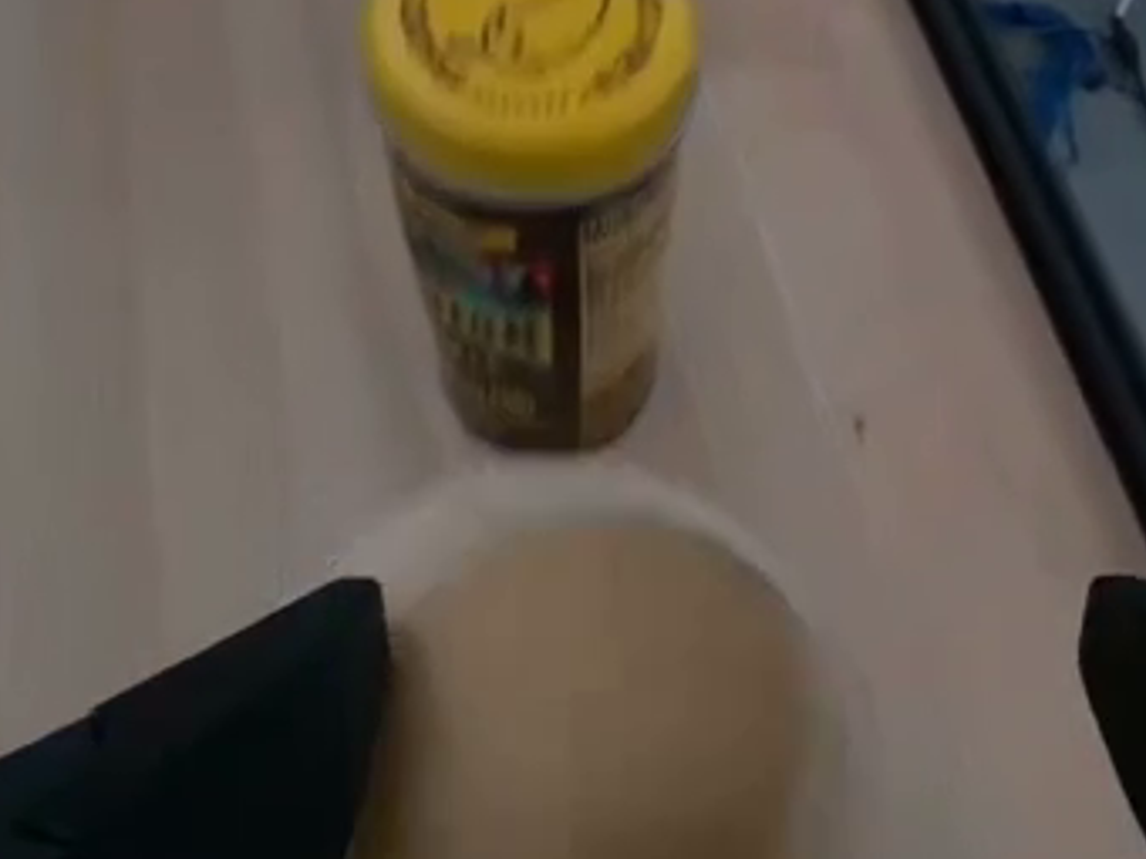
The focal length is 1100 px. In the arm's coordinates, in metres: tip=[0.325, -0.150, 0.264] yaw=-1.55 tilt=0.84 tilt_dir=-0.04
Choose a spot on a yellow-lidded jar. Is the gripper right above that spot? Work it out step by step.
Yellow-lidded jar: pixel (527, 166)
Going straight down, the gripper lands at: (733, 639)
Offset right in the image ≈ -0.025 m
Offset up in the image ≈ 0.071 m
Image right, in the arm's axes = (cos(yaw), sin(yaw)) = (cos(-1.55), sin(-1.55)) = (0.021, -1.000)
Image up, in the arm's axes = (-sin(yaw), cos(yaw)) = (1.000, 0.021)
Move = offset right * image right + offset up * image up = -0.025 * (0.021, -1.000) + 0.071 * (1.000, 0.021) = (0.070, 0.026) m
New position = tip + move = (0.325, -0.150) + (0.070, 0.026) = (0.395, -0.124) m
Length of the move = sqrt(0.070^2 + 0.026^2) = 0.075 m
Lined up (within 0.02 m)? 0.075 >= 0.02, so no
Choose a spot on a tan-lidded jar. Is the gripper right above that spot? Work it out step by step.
Tan-lidded jar: pixel (581, 729)
Going straight down, the gripper lands at: (733, 639)
Offset right in the image ≈ -0.015 m
Offset up in the image ≈ -0.009 m
Image right, in the arm's axes = (cos(yaw), sin(yaw)) = (cos(-1.55), sin(-1.55)) = (0.021, -1.000)
Image up, in the arm's axes = (-sin(yaw), cos(yaw)) = (1.000, 0.021)
Move = offset right * image right + offset up * image up = -0.015 * (0.021, -1.000) + (-0.009) * (1.000, 0.021) = (-0.009, 0.015) m
New position = tip + move = (0.325, -0.150) + (-0.009, 0.015) = (0.316, -0.135) m
Length of the move = sqrt((-0.009)^2 + 0.015^2) = 0.017 m
Lined up (within 0.02 m)? 0.017 < 0.02, so yes
